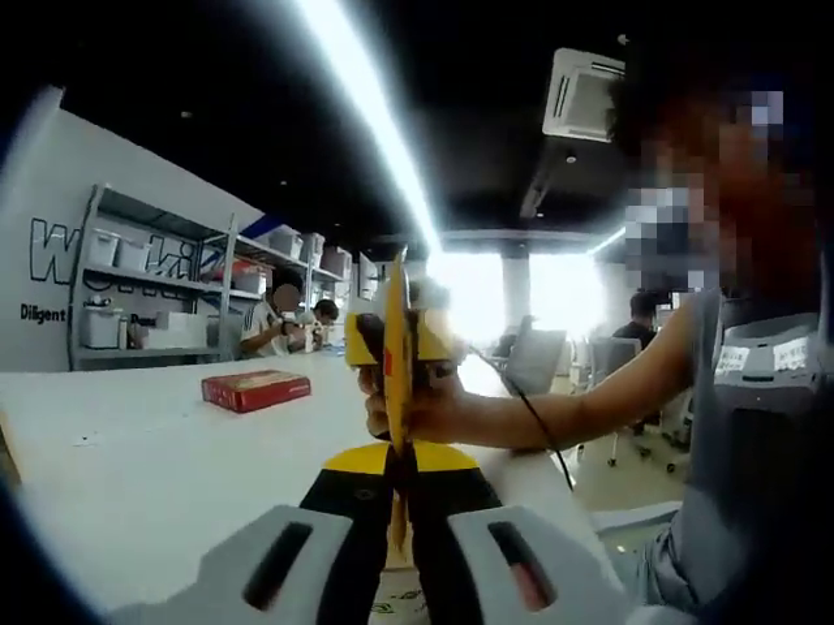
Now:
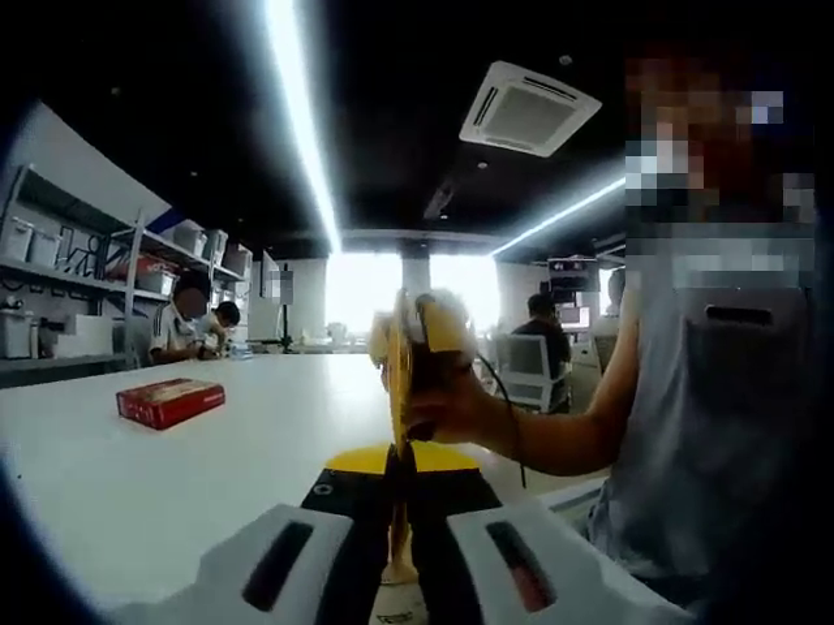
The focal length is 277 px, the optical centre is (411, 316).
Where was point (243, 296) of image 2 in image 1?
[342, 296]
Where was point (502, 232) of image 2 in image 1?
[599, 229]
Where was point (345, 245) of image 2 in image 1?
[445, 246]
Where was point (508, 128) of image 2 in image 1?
[588, 118]
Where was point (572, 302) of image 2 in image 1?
[669, 304]
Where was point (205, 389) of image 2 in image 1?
[291, 380]
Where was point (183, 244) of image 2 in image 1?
[279, 248]
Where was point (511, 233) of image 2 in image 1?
[608, 231]
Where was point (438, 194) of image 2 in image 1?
[531, 192]
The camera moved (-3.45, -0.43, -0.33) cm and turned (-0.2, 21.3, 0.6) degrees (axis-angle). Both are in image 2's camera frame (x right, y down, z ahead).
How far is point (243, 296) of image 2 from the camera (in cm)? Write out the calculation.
In image 1: (342, 296)
Lens distortion: too large to triangulate
Depth ≈ 423.4 cm
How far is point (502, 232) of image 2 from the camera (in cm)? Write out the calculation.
In image 1: (599, 229)
Lens distortion: too large to triangulate
Depth ≈ 451.2 cm
